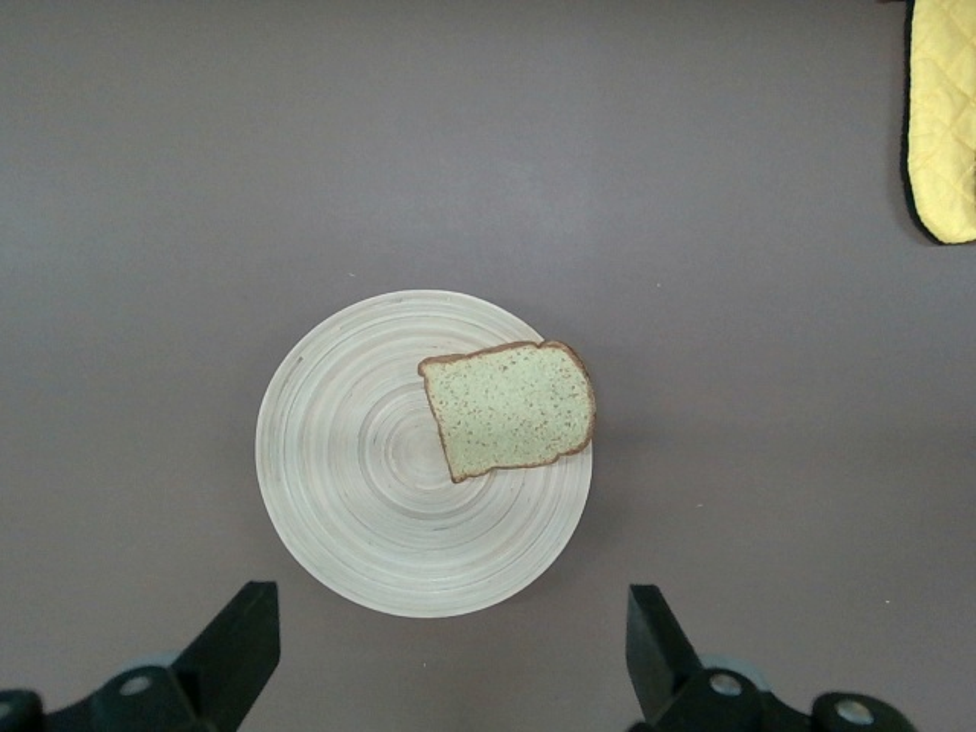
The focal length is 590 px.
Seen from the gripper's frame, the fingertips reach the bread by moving 2.7cm right, 0.4cm up and 34.9cm forward.
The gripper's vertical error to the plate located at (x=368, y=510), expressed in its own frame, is 10.2cm down.
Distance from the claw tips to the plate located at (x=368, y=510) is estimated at 41.5cm.
